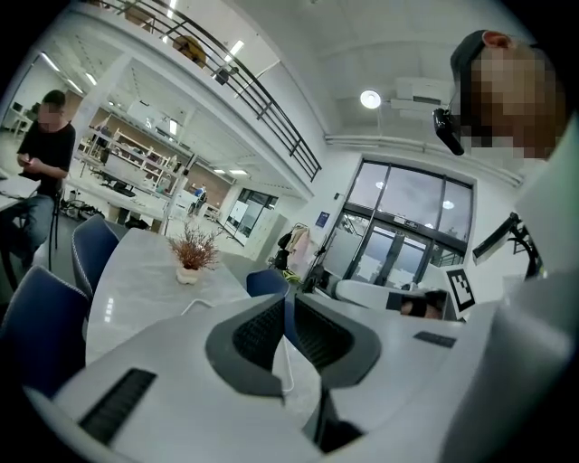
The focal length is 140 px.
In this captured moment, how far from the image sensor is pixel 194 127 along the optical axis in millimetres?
2726

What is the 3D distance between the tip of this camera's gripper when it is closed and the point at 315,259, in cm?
340.5

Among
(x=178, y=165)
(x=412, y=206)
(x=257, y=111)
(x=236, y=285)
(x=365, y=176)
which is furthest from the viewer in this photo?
(x=365, y=176)

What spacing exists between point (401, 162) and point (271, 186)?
15.329ft

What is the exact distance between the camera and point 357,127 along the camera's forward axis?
393.1 cm

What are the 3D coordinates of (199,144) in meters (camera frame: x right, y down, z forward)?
(-2.981, -2.864, 3.670)

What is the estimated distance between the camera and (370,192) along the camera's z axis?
364.5 cm

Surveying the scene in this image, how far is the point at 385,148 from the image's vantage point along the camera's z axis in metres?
3.327

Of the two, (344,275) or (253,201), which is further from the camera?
(253,201)

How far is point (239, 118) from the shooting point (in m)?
2.019

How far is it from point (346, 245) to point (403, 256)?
1.464 m

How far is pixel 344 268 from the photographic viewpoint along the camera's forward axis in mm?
3433

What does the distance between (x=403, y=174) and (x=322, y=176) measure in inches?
101.57

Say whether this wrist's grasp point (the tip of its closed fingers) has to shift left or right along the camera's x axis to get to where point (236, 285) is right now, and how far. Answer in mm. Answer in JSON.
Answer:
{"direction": "left", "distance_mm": 317}

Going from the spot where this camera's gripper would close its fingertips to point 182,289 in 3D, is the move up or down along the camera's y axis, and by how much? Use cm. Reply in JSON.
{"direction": "down", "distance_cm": 20.2}

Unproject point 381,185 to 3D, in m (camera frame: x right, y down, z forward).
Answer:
(2.733, -1.299, 3.506)

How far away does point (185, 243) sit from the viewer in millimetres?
474

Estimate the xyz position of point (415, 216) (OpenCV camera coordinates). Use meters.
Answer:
(3.255, -0.337, 2.772)

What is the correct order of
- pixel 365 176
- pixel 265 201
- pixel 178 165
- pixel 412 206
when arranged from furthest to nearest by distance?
pixel 265 201 → pixel 365 176 → pixel 412 206 → pixel 178 165

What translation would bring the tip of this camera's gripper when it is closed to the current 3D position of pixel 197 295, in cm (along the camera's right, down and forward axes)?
(-40.2, 23.1, 38.7)

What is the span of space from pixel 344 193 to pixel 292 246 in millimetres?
2161

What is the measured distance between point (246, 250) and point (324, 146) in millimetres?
4638

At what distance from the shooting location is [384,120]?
116.74 inches

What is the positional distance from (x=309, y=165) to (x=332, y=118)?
1.982m

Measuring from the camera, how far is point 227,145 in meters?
3.333

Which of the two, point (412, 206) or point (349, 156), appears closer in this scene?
point (412, 206)

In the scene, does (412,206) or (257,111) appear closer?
(257,111)
